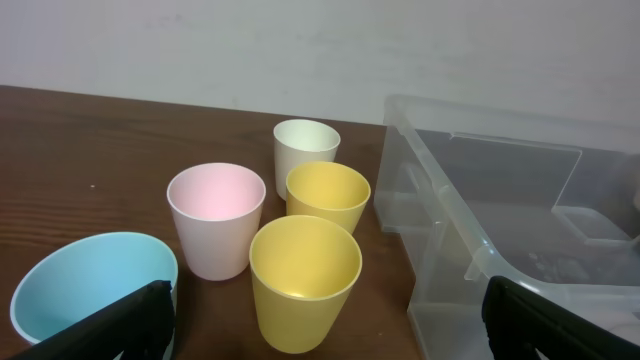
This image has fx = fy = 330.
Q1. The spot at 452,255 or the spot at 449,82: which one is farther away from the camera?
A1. spot at 449,82

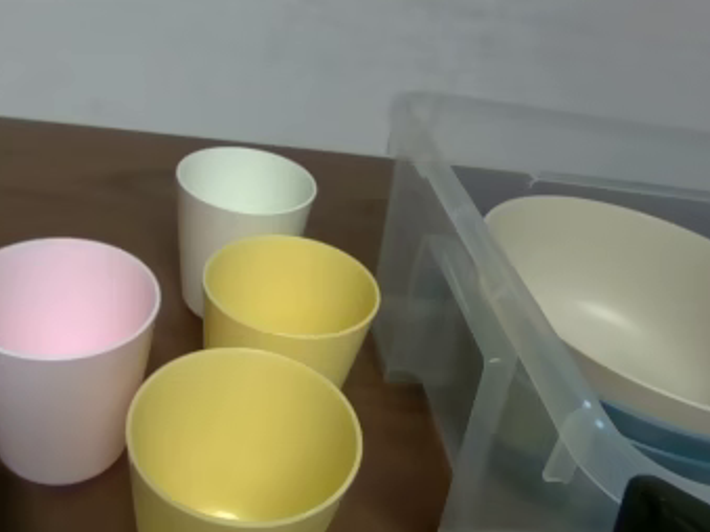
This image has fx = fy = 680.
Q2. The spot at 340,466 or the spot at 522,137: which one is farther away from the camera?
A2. spot at 522,137

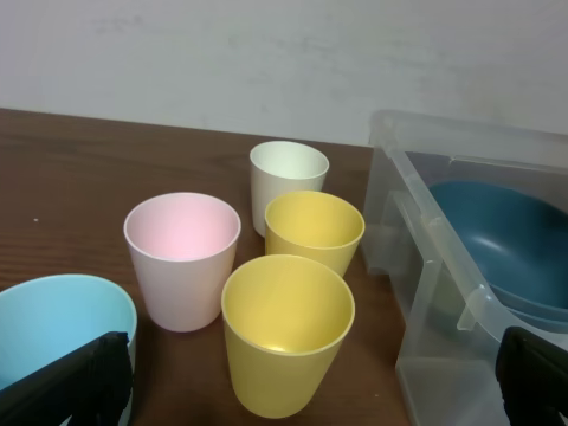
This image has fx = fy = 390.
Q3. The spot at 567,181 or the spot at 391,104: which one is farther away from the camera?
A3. spot at 391,104

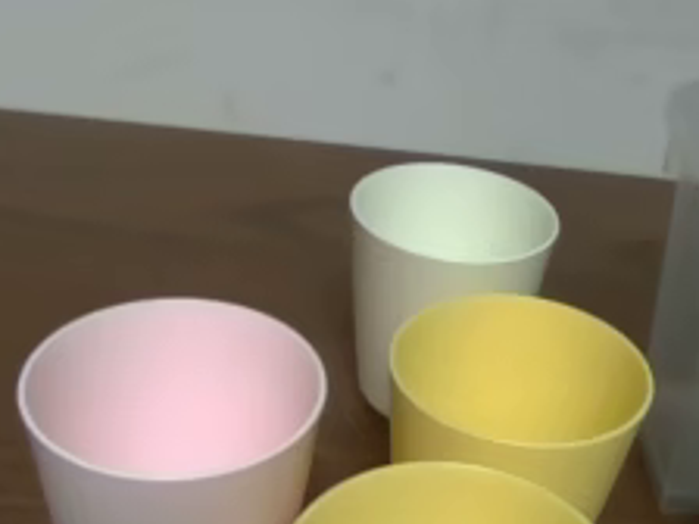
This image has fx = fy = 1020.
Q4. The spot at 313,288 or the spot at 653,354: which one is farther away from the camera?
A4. spot at 313,288

